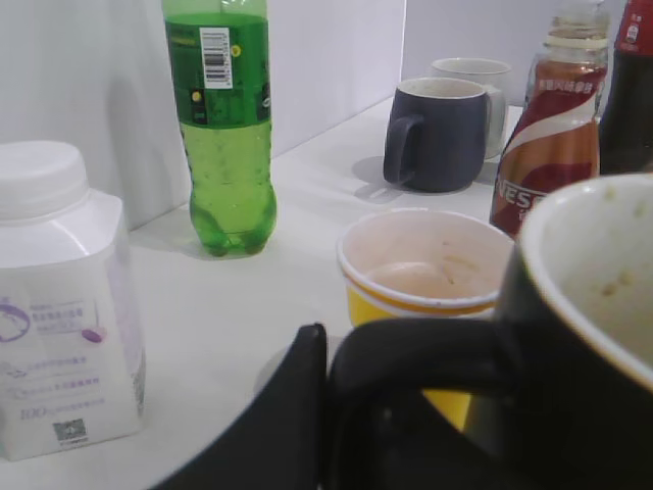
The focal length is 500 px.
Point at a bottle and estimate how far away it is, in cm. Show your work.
Pixel: (216, 38)
Opposite edges: (181, 129), (270, 123)
Size in the image = √((270 − 181)² + (129 − 123)²) = 89 px
True size ≈ 5.5 cm
Distance from the camera = focal length × true size ÷ size in the image = 500 × 5.5 ÷ 89 = 30.9 cm
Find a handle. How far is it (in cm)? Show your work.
Pixel: (395, 173)
Opposite edges: (395, 182), (407, 116)
Size in the image = √((407 − 395)² + (182 − 116)²) = 67 px
True size ≈ 5.5 cm
Distance from the camera = focal length × true size ÷ size in the image = 500 × 5.5 ÷ 67 = 41.0 cm
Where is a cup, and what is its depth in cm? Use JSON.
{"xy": [486, 71], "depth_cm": 53.5}
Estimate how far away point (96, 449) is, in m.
0.212
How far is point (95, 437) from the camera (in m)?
0.212
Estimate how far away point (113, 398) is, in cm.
20.7
